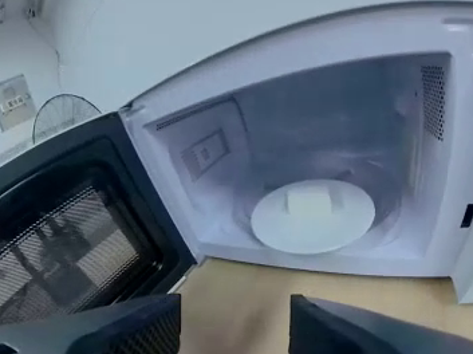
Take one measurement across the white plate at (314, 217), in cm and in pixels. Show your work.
Physical size ~ 15.3 cm
Edge pixels: (251, 217), (374, 217)
Size in pixels = 374 - 251 = 123 px
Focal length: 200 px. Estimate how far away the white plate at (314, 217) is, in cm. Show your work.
Depth = focal length * physical size / size in pixels = 200 * 15.3 / 123 = 24.9 cm
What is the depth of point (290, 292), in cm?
23.0
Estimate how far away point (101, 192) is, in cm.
19.1
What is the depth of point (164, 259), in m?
0.252
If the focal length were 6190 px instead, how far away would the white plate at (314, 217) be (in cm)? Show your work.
Depth = focal length * physical size / size in pixels = 6190 * 15.3 / 123 = 770.0 cm
